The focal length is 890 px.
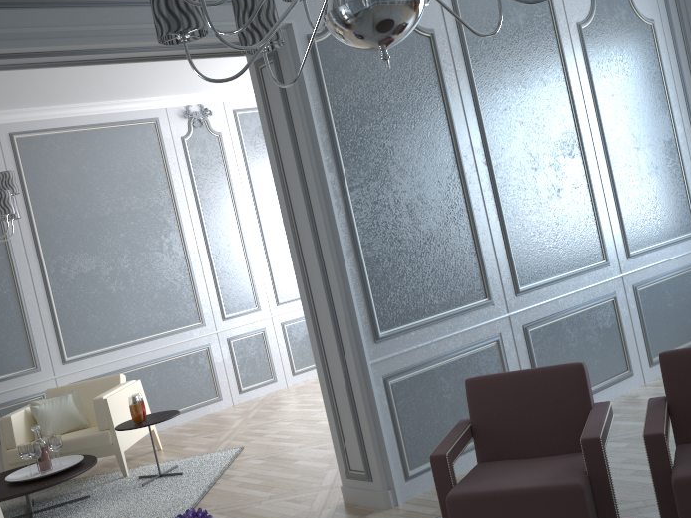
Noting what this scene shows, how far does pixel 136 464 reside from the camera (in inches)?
243

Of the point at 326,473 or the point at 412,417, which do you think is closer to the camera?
the point at 412,417

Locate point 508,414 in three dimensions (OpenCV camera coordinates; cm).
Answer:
(60, 57, 327)

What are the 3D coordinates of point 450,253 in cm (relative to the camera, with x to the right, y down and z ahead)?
(52, -3, 443)

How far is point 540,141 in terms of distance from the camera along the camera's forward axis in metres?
4.96

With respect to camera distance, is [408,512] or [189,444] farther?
[189,444]

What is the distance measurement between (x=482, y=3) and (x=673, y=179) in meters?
1.87

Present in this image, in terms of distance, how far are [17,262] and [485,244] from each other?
386 centimetres

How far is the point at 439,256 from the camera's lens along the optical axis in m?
4.38

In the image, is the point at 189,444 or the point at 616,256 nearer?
the point at 616,256

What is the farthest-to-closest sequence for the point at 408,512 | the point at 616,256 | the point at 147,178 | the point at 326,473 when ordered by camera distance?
the point at 147,178 → the point at 616,256 → the point at 326,473 → the point at 408,512

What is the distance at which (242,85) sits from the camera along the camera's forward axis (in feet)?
25.8

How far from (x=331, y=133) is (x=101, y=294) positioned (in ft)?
12.1

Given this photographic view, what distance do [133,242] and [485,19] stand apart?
374 cm

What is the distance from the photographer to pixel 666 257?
5580mm

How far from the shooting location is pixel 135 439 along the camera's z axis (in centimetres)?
608

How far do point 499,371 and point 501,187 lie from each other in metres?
0.97

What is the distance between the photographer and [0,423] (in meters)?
5.90

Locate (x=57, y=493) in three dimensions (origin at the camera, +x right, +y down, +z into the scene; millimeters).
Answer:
(-1882, 1533, 5738)

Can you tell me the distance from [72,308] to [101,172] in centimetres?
115

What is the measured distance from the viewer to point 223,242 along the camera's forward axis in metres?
7.84

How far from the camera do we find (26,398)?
662 cm

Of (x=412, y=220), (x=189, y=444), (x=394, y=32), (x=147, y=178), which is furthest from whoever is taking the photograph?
(x=147, y=178)
